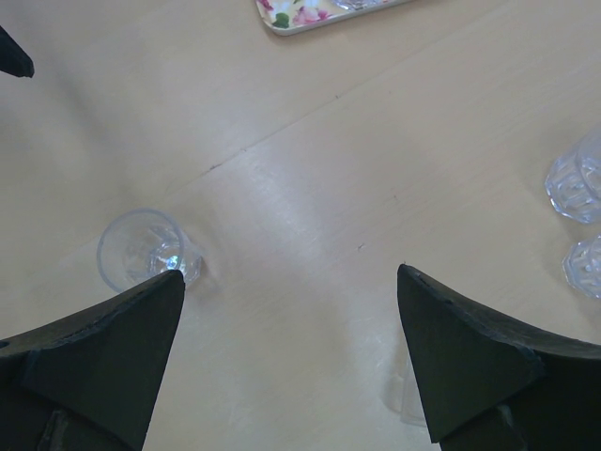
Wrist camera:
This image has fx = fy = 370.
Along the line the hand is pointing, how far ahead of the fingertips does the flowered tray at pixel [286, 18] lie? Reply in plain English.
The flowered tray at pixel [286, 18] lies ahead of the gripper tips, along the gripper axis, by 339 millimeters.
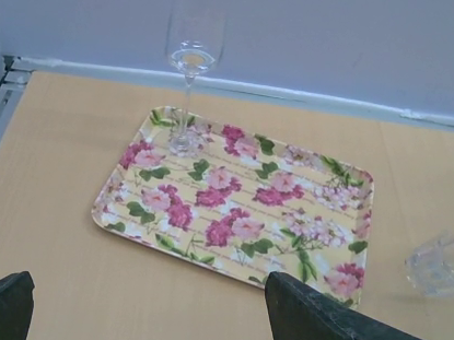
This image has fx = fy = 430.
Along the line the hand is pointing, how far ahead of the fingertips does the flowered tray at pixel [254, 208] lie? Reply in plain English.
The flowered tray at pixel [254, 208] lies ahead of the gripper tips, along the gripper axis, by 254 millimeters.
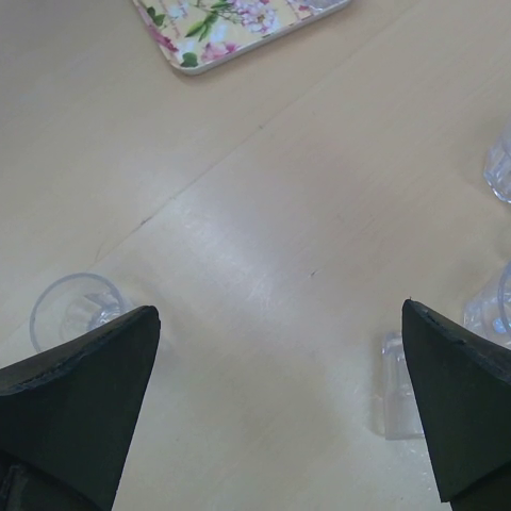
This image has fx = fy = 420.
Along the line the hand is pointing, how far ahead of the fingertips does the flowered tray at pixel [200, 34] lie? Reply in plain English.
The flowered tray at pixel [200, 34] lies ahead of the gripper tips, along the gripper axis, by 372 millimeters.
